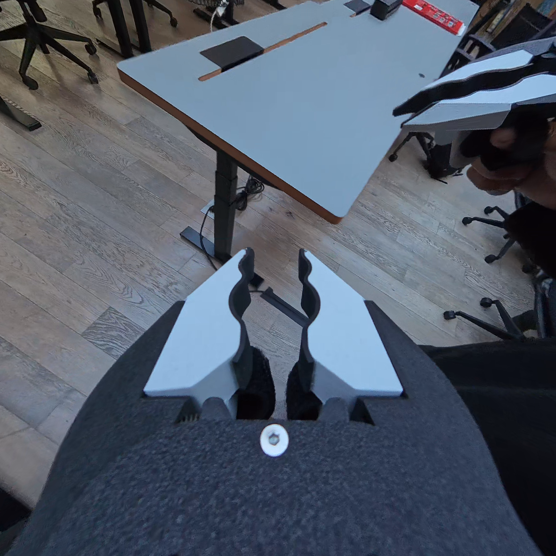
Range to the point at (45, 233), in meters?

1.22

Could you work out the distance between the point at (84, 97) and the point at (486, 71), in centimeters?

243

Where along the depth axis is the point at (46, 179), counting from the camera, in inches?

53

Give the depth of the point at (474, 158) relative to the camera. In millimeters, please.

202

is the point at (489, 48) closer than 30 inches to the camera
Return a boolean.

false

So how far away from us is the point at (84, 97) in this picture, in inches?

66

